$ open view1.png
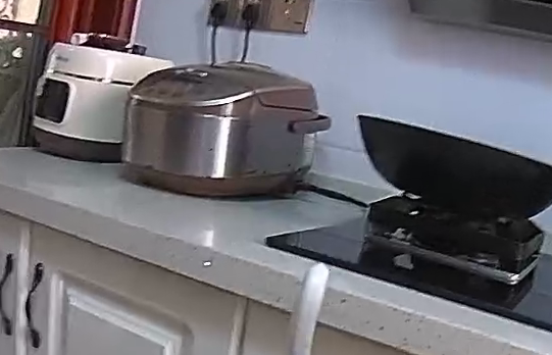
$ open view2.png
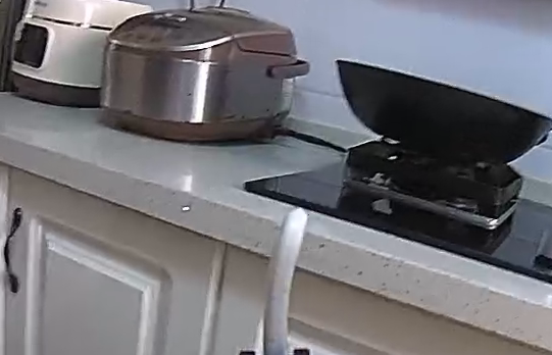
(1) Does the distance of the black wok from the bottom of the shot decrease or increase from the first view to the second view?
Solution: increase
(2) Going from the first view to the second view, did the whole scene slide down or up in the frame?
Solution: up
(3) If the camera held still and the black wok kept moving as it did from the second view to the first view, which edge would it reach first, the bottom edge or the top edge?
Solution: the bottom edge
